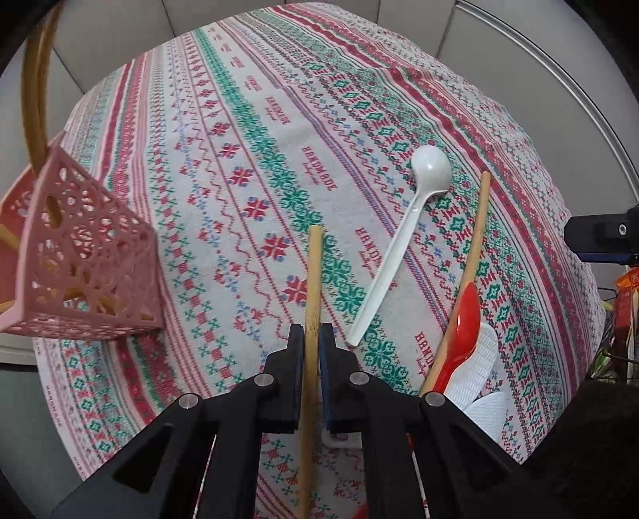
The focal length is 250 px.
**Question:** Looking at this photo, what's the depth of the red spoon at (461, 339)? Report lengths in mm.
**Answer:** about 115 millimetres

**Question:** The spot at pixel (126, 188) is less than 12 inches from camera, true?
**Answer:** yes

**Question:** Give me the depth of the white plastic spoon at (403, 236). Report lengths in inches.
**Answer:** about 5.7 inches

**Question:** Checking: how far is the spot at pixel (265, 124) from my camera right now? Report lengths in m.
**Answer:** about 0.167 metres

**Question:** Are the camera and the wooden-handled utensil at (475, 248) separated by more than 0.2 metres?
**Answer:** no

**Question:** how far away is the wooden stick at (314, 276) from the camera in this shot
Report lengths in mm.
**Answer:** about 135 millimetres

